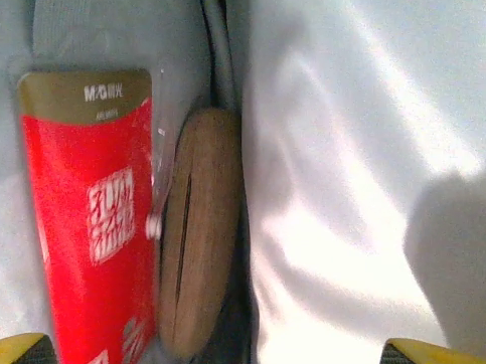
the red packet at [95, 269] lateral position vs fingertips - Left by 0.055 m
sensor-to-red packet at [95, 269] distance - 0.177 m
